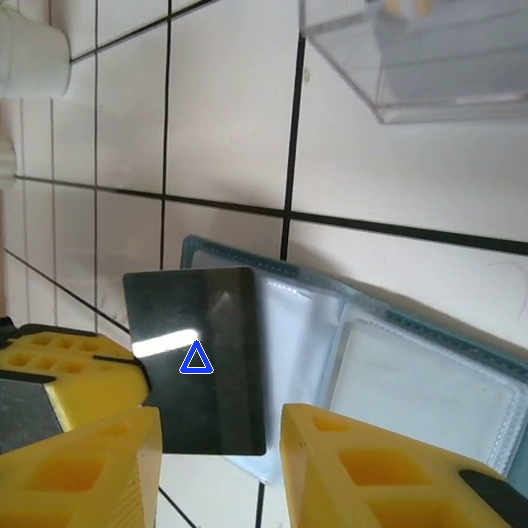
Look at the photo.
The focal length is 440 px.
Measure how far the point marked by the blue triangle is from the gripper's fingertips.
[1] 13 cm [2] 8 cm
[2] 8 cm
